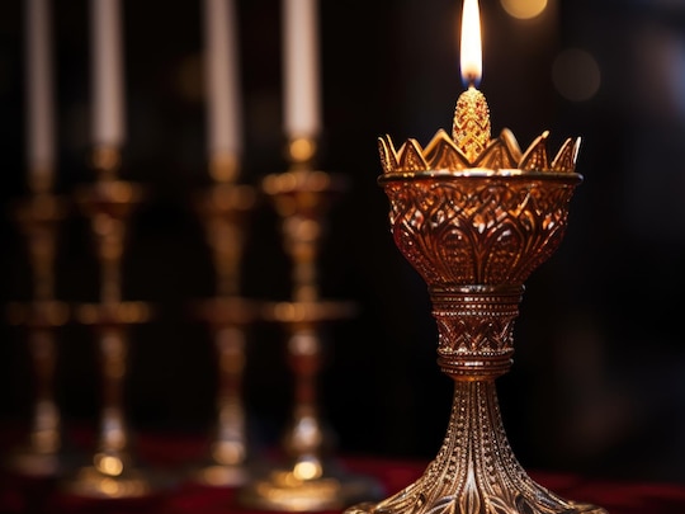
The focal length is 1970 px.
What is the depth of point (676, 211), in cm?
167.1
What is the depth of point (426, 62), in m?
1.694
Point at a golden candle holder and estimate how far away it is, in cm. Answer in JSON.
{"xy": [473, 312], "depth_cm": 91.5}
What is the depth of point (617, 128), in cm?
167.4
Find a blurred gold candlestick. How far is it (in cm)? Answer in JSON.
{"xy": [306, 349], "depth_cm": 118.7}
